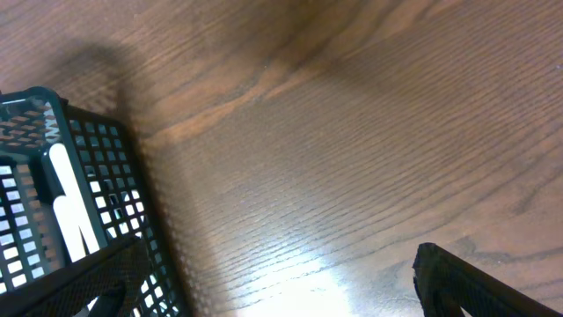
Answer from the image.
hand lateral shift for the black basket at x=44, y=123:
left by 0.20 m
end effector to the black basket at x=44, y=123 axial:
0.15 m
